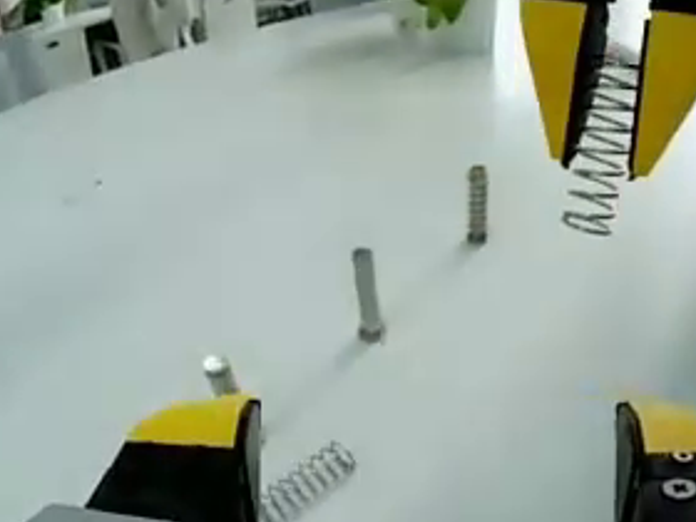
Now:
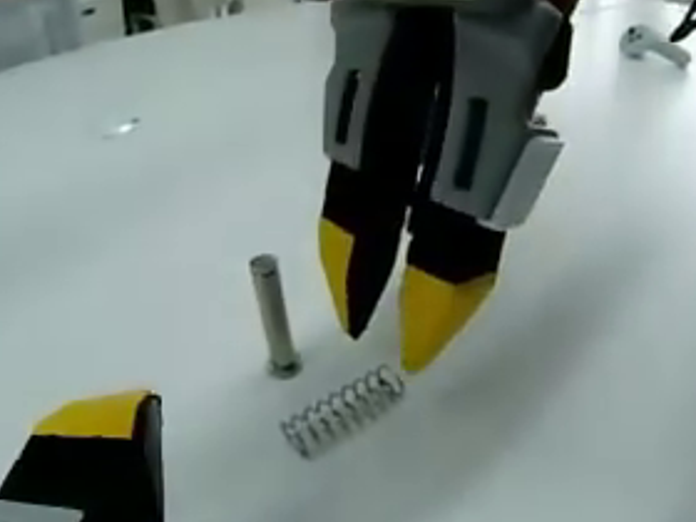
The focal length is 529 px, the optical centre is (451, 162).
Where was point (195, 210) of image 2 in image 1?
[159, 283]
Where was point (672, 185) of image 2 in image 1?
[624, 218]
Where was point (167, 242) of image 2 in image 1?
[137, 321]
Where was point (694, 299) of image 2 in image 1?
[641, 349]
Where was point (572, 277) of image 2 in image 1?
[520, 335]
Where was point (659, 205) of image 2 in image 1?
[610, 243]
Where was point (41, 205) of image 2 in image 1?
[16, 284]
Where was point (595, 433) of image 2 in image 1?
[538, 498]
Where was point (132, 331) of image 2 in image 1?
[114, 418]
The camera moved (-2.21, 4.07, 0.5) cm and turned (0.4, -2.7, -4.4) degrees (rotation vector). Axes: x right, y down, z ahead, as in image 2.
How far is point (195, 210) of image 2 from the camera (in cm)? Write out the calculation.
Match in image 1: (159, 283)
Lens distortion: too large to triangulate
Estimated depth ≈ 33.7 cm
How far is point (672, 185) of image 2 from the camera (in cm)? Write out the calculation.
Match in image 1: (624, 218)
Lens distortion: too large to triangulate
Estimated depth ≈ 39.3 cm
